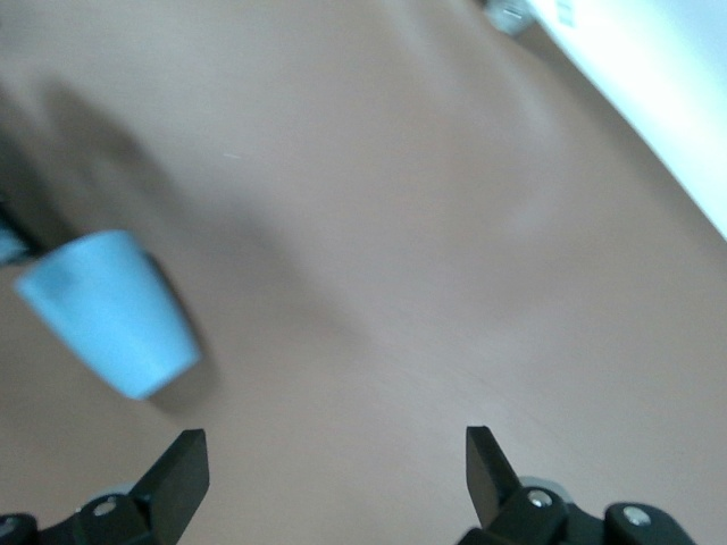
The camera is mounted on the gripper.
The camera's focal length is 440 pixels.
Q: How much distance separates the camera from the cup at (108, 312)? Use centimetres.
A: Maybe 29.1 cm.
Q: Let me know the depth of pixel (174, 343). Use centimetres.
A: Roughly 31.1 cm.
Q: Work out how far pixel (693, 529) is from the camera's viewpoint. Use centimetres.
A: Around 35.6 cm.
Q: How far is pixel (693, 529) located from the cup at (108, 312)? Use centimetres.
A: Around 47.9 cm.
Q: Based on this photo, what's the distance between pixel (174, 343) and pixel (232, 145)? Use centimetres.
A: The distance is about 16.3 cm.
